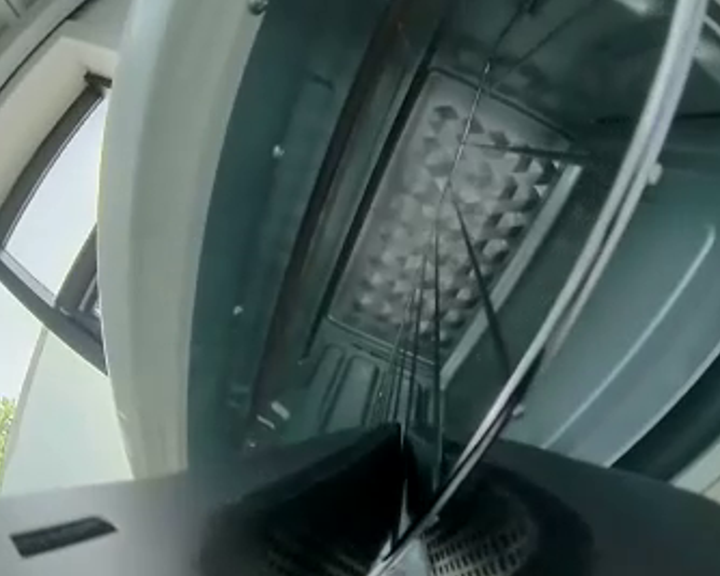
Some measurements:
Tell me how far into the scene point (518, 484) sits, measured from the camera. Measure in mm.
62 mm
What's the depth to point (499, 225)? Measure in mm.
296 mm
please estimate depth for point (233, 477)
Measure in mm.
68 mm
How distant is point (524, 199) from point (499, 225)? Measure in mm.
36 mm
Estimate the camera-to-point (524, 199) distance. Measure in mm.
279 mm
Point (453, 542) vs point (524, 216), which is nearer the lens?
point (453, 542)
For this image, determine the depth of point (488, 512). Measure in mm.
69 mm
